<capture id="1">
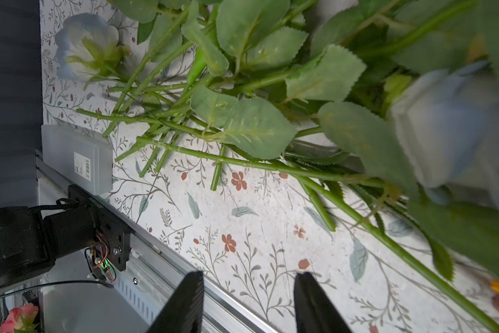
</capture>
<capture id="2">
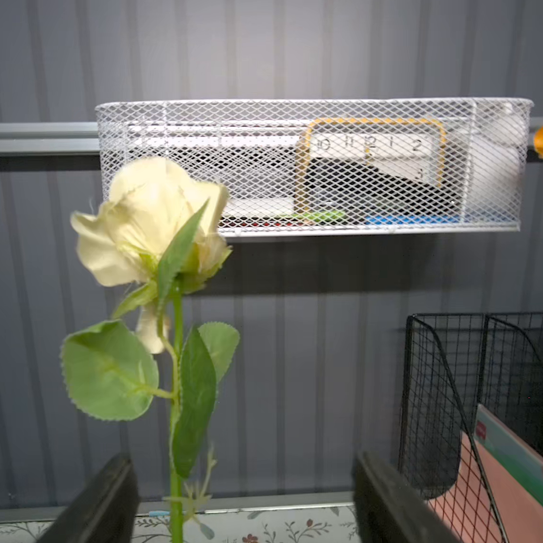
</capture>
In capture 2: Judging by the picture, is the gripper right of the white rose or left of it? right
